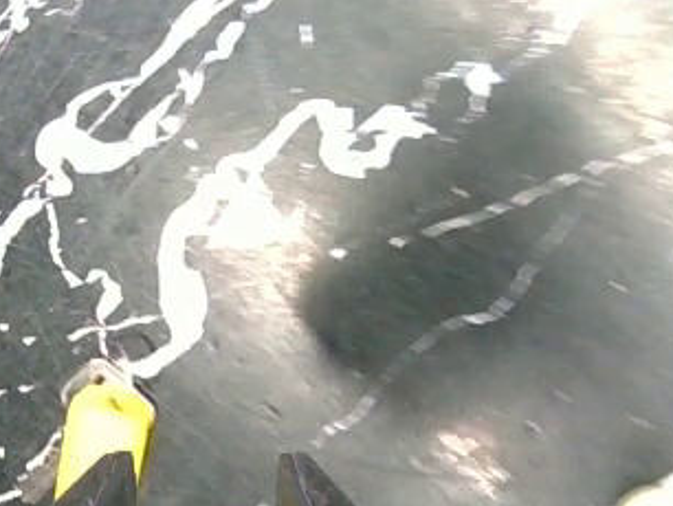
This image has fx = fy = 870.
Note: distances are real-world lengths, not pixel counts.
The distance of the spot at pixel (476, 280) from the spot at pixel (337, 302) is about 3.2 cm.
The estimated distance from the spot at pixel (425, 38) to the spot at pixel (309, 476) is 10.8 cm.
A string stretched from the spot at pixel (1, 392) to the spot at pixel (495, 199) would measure 14.2 cm.
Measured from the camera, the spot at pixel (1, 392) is 23.1 cm away.
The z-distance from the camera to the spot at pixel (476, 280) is 20.4 cm.
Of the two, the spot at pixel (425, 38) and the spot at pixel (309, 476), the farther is the spot at pixel (425, 38).
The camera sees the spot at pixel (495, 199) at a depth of 20.0 cm.
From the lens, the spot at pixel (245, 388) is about 21.8 cm away.
